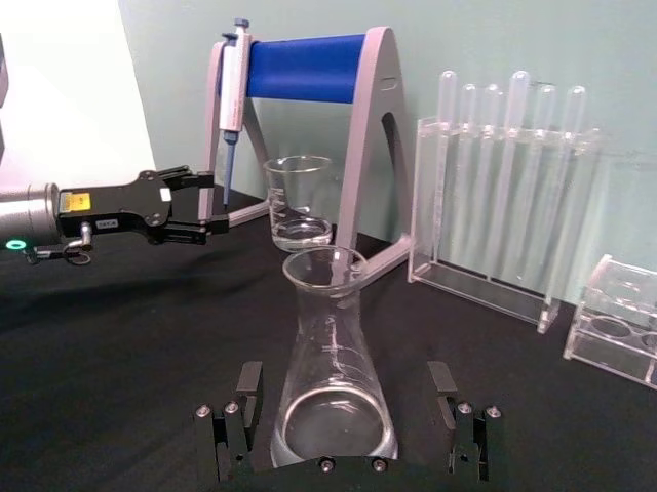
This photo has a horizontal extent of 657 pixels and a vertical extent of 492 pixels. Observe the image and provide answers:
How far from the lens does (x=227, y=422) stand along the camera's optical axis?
13.2 centimetres

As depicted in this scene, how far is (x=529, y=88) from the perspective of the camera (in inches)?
15.24

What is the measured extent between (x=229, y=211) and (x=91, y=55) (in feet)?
1.808

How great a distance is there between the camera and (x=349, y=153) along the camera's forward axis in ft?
1.370

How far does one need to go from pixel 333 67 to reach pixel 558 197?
0.874ft

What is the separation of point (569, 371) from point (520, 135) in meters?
0.208

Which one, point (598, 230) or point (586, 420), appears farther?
point (598, 230)

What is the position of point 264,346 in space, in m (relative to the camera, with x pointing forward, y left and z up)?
(0.380, 0.058, -0.095)

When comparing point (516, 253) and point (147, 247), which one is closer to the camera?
point (516, 253)

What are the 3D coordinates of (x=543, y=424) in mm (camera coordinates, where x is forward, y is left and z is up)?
(293, -159, -131)

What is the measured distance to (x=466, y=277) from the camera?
0.470 metres

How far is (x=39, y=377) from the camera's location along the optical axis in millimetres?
353

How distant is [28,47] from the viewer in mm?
832

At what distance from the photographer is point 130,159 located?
3.415 feet

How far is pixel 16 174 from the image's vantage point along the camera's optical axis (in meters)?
0.888

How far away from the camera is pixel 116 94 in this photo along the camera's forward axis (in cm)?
96.9

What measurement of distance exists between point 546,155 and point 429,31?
7.25 inches

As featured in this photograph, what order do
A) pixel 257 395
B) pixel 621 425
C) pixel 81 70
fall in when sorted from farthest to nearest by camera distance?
pixel 81 70 > pixel 621 425 > pixel 257 395

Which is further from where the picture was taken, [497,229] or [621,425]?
[497,229]

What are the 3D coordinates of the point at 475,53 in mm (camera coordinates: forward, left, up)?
(413, -154, 198)

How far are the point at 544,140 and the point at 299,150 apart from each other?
395mm

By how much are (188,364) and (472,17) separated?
434 mm

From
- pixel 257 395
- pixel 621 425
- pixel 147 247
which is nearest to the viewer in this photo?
pixel 257 395
